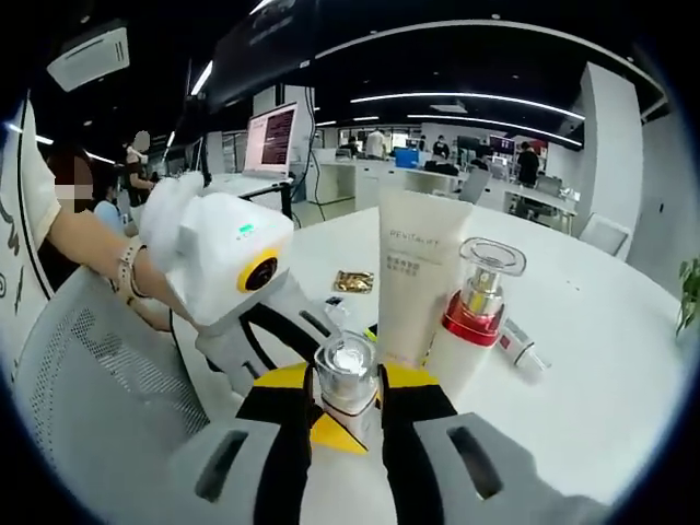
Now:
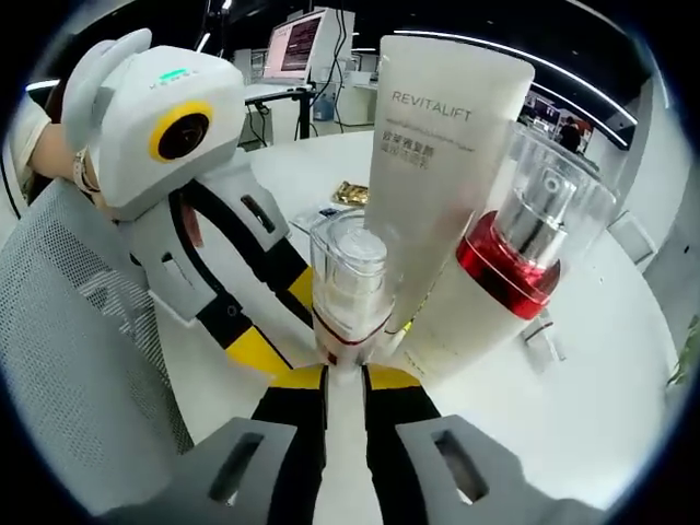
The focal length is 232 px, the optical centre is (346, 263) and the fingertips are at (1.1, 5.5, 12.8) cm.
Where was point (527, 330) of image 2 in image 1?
[511, 354]
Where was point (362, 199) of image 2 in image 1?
[358, 284]
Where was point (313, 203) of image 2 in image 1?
[318, 295]
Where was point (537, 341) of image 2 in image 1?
[524, 360]
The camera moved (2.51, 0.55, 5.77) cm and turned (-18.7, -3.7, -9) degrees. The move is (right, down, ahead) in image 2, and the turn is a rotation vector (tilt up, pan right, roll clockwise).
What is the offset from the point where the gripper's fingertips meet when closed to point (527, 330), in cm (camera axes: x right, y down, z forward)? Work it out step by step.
Same point in image 1: (511, 354)
Lens distortion: too large to triangulate
Estimated depth ≈ 16.8 cm
Right of the camera ≈ 17.7 cm
Down from the camera ≈ 6.6 cm
Offset = (right, down, depth) - fingertips = (17.7, 6.6, 16.8) - (1.1, 5.5, 12.8) = (16.6, 1.1, 4.0) cm
Is that point where the fingertips would close? no
